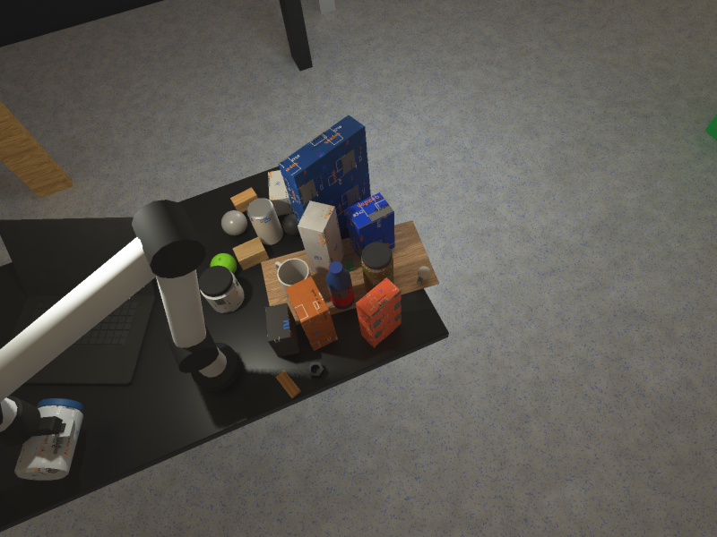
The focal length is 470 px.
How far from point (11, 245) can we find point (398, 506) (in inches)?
56.47

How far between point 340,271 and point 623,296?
5.066 feet

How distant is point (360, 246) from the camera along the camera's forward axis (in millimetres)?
1119

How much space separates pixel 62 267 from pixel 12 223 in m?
0.142

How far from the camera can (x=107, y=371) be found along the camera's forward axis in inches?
42.41

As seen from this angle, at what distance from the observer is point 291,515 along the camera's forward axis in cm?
167.5

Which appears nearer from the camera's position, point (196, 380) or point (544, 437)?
point (196, 380)

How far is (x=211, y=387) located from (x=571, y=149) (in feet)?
7.219

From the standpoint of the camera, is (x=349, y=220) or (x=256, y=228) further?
(x=256, y=228)

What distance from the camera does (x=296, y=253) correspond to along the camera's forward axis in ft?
3.991

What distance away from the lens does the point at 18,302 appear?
1206mm

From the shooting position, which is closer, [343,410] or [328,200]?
[328,200]

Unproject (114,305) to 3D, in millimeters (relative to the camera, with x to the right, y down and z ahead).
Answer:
(-364, 55, 698)

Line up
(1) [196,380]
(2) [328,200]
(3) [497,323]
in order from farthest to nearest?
1. (3) [497,323]
2. (2) [328,200]
3. (1) [196,380]

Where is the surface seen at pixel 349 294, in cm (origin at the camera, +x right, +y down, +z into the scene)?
(-2.2, 6.1, 107.8)

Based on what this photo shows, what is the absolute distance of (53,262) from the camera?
1.145 m

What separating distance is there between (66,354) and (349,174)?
2.600 ft

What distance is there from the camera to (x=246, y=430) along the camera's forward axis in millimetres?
1838

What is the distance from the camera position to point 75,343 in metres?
1.120

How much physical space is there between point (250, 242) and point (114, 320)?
0.378 metres

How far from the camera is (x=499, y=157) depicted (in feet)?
8.030

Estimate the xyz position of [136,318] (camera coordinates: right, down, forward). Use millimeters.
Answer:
(-542, 121, 1143)

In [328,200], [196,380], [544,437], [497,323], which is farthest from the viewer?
[497,323]
